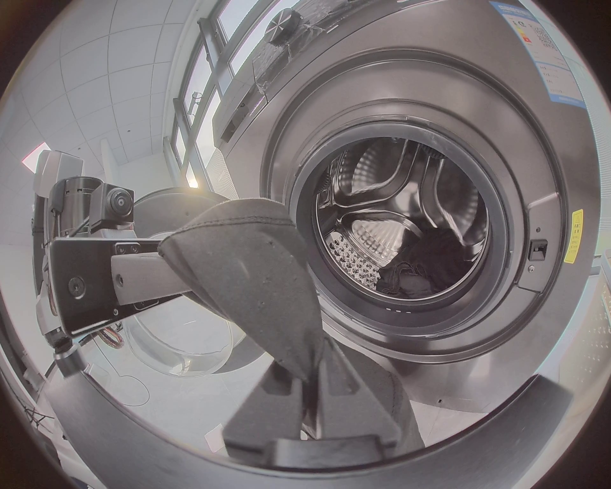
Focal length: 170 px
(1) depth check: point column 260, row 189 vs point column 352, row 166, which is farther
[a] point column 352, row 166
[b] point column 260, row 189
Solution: a
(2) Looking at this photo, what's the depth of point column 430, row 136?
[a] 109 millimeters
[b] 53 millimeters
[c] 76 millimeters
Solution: a
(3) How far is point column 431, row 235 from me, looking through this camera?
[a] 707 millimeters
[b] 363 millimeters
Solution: b
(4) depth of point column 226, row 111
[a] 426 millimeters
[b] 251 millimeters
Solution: b
